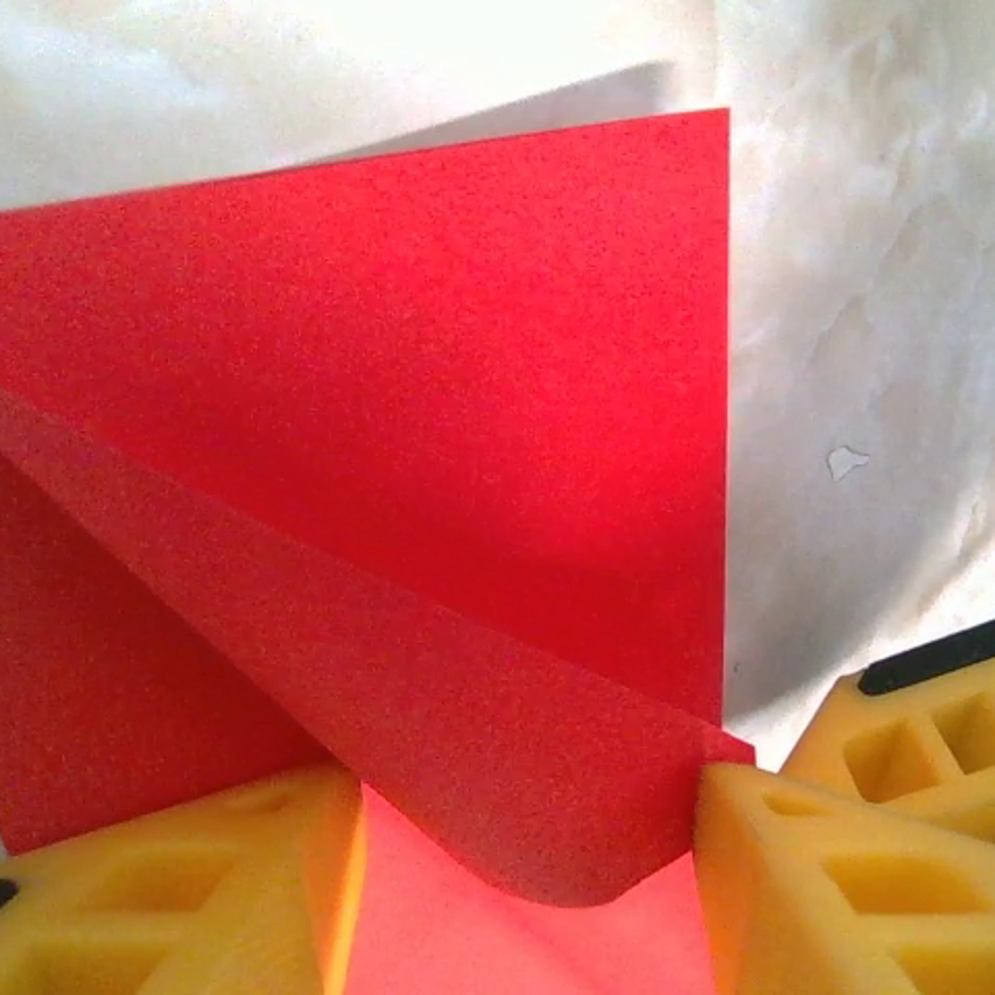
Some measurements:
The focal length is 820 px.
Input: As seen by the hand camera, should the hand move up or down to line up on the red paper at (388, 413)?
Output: up
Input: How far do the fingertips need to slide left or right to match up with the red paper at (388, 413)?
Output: 1.4 cm left
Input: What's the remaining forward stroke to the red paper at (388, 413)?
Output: 1.1 cm
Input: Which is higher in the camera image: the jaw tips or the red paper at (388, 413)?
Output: the red paper at (388, 413)
